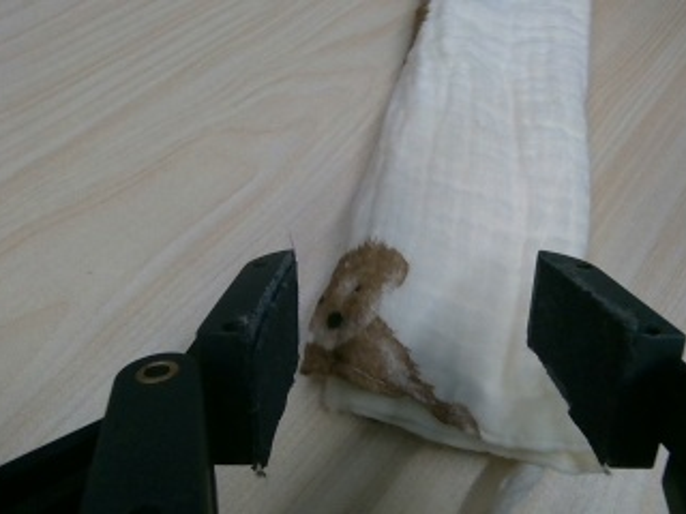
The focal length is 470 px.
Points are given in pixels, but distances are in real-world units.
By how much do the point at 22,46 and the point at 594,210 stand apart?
0.23 meters

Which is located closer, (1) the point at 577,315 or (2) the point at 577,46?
(1) the point at 577,315

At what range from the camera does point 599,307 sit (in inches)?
2.90

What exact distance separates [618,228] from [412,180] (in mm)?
76

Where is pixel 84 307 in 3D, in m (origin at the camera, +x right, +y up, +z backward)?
(-0.078, -0.015, -0.146)

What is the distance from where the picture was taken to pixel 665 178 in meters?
0.17

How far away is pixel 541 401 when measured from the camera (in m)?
0.13

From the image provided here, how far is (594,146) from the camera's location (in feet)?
0.58

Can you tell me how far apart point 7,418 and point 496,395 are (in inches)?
5.35

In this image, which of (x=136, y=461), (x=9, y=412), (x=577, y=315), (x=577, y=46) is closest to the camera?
(x=136, y=461)

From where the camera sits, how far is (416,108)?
0.18 metres

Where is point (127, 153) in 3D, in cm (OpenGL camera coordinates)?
(-7.7, 3.8, -17.3)

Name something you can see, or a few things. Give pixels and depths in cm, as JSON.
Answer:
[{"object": "cloth", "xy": [479, 215], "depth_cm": 16.3}]

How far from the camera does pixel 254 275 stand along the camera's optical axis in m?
0.09

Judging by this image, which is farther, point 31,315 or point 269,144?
point 269,144

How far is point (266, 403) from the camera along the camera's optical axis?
76 millimetres

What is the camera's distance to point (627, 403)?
68 mm

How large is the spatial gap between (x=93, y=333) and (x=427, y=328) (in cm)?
10.0
